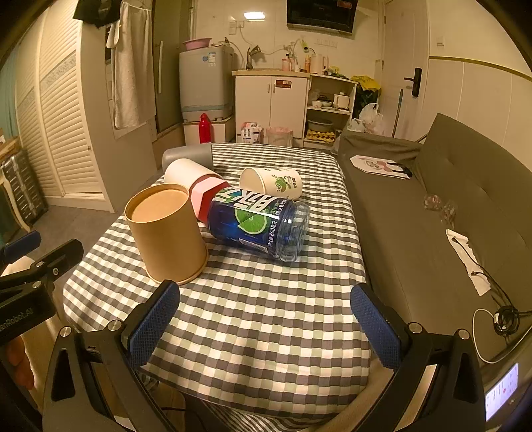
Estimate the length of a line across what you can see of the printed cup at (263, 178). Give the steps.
Actual size ≈ 9.6 cm
Edge pixels: (241, 175), (302, 185)
Apparent size = √((302 − 241)² + (185 − 175)²) = 62 px
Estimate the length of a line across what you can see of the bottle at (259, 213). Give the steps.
Actual size ≈ 6.2 cm
Edge pixels: (250, 247), (265, 194)
Apparent size = √((265 − 250)² + (247 − 194)²) = 55 px
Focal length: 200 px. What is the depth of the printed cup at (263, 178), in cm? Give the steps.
Depth = focal length × actual size / apparent size = 200 × 9.6 / 62 = 31.0 cm
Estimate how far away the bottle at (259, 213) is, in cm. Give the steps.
Depth = focal length × actual size / apparent size = 200 × 6.2 / 55 = 22.5 cm
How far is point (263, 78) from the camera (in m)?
1.581
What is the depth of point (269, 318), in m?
0.184
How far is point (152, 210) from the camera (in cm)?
18.5
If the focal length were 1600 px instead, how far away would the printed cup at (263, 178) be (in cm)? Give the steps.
Depth = focal length × actual size / apparent size = 1600 × 9.6 / 62 = 247.7 cm
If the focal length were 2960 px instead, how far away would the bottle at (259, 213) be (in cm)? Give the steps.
Depth = focal length × actual size / apparent size = 2960 × 6.2 / 55 = 333.7 cm
